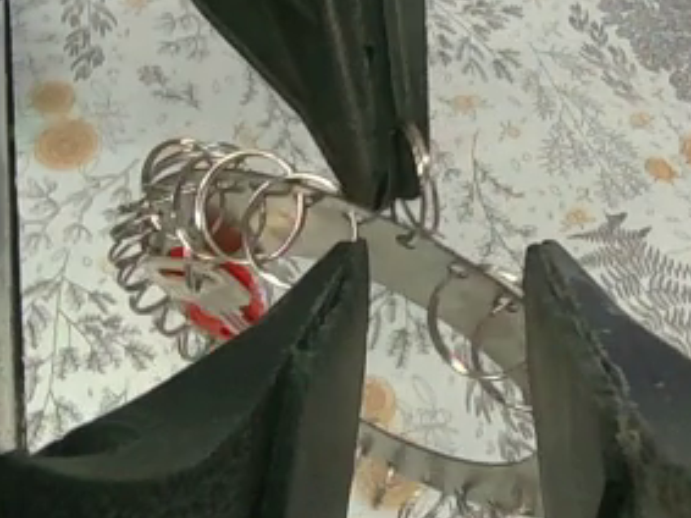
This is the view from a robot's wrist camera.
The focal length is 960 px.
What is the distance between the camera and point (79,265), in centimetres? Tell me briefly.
The distance between the lens and point (79,265) is 58 cm.
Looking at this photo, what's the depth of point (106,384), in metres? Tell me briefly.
Point (106,384) is at a depth of 0.55 m.
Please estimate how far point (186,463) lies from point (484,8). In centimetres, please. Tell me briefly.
As the crow flies, point (186,463) to point (484,8) is 70 cm.
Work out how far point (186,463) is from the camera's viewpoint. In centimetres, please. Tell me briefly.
The distance from the camera to point (186,463) is 7 cm.
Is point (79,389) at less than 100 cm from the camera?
Yes.
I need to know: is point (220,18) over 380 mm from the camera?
No.
